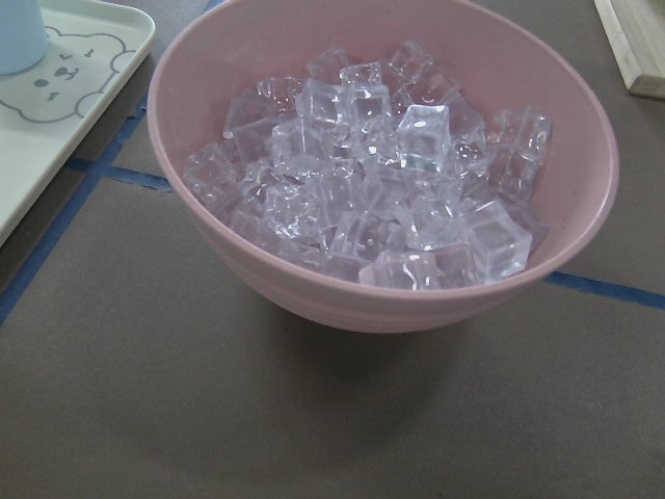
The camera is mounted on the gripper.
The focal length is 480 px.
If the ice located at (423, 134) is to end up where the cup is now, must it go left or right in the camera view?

left

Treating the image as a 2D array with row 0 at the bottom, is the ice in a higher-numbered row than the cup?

no

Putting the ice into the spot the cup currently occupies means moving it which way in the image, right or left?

left

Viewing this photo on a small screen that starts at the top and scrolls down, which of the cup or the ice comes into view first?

the cup

